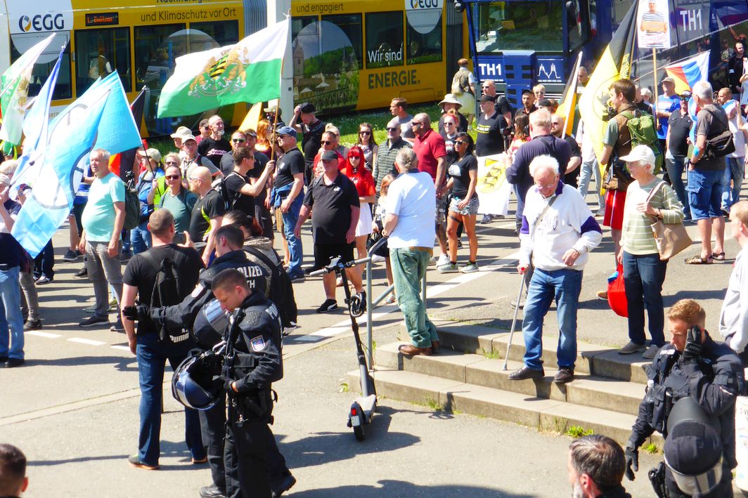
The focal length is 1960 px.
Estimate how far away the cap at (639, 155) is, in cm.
1475.0
